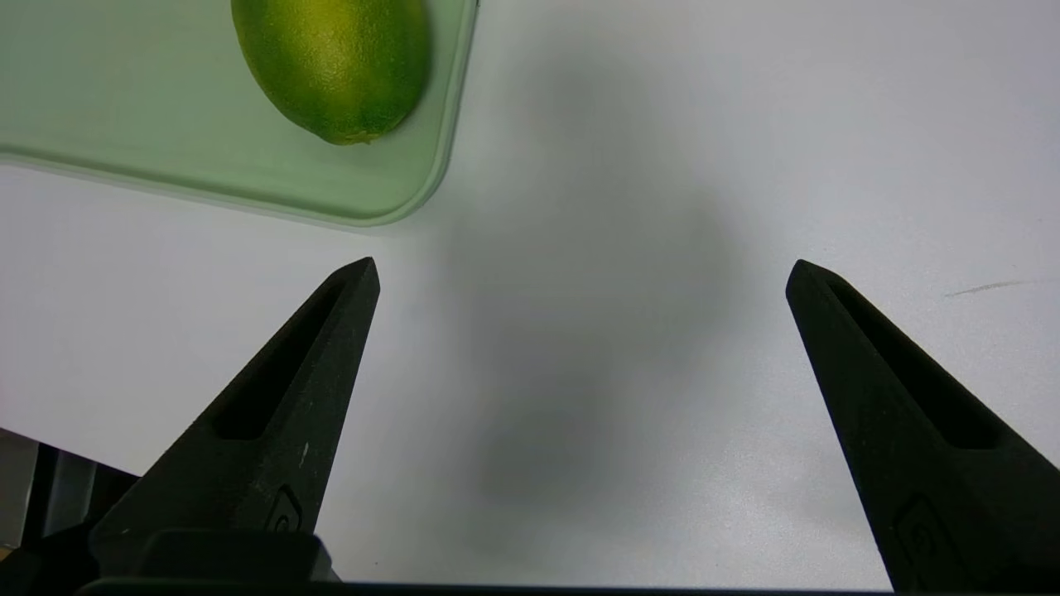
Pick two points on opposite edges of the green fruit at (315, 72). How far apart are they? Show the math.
Actual size ≈ 6.1 cm
Opposite edges: (252, 72), (427, 72)
Size in the image = 427 − 252 = 175 px
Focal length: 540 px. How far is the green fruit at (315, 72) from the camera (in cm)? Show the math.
Depth = focal length × actual size ÷ size in the image = 540 × 6.1 ÷ 175 = 18.8 cm
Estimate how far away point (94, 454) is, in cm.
27.3
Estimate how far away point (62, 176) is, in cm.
27.5
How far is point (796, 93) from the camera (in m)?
0.194
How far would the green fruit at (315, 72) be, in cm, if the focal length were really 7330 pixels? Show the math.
Depth = focal length × actual size ÷ size in the image = 7330 × 6.1 ÷ 175 = 255.5 cm
